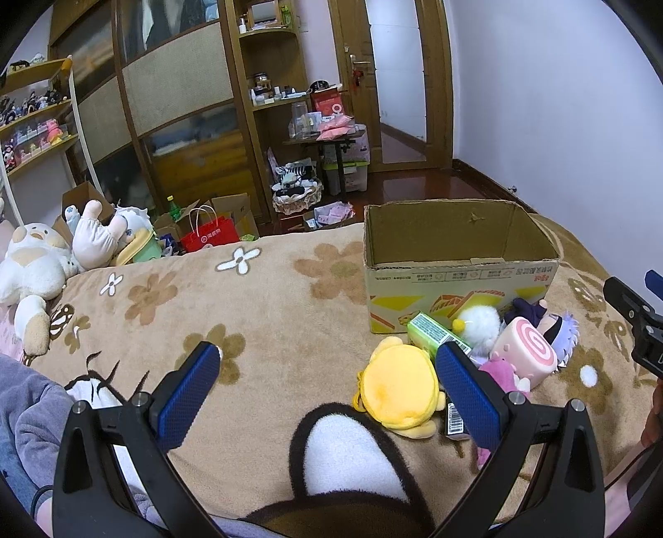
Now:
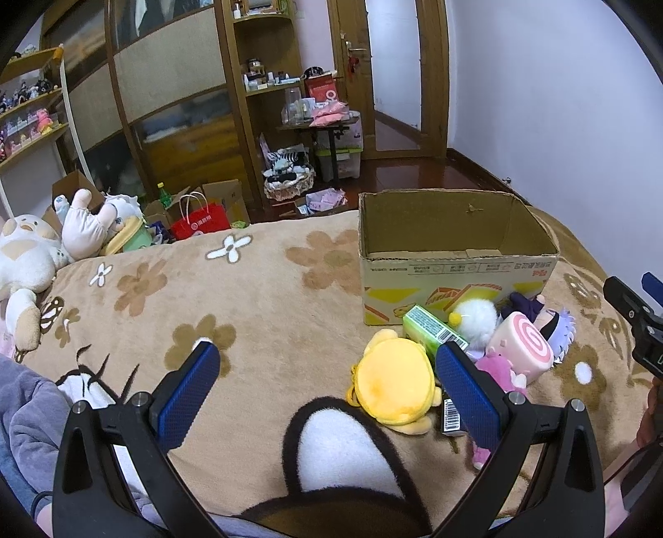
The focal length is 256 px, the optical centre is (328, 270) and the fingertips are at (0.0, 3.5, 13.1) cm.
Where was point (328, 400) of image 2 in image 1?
[335, 406]
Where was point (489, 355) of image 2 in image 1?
[492, 360]
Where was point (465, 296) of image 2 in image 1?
[468, 303]
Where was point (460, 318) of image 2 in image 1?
[463, 324]
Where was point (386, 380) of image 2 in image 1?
[391, 385]
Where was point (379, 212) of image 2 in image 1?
[383, 224]
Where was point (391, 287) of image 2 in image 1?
[395, 295]
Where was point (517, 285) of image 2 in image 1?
[520, 291]
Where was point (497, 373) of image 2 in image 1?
[500, 376]
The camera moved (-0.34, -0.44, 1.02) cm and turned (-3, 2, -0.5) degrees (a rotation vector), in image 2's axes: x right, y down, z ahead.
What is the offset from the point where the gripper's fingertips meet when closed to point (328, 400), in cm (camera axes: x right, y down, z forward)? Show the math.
Same point in image 1: (335, 406)
Lens distortion: too large to triangulate
Depth by eye ≈ 24.7 cm
Right of the camera ≈ 0.1 cm
Down from the camera ≈ 13.9 cm
Offset = (right, down, depth) − fingertips = (0.1, 13.9, 24.7) − (0.0, 3.5, 13.1) = (0.1, 10.4, 11.6) cm
Between the fingers? no
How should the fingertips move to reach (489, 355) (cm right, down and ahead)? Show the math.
Same point in image 1: (492, 360)
Lens distortion: too large to triangulate
Depth by eye ≈ 20.8 cm
Right of the camera ≈ 16.1 cm
Down from the camera ≈ 8.5 cm
Offset = (right, down, depth) − fingertips = (16.1, 8.5, 20.8) − (0.0, 3.5, 13.1) = (16.1, 5.0, 7.7) cm
Between the fingers? no
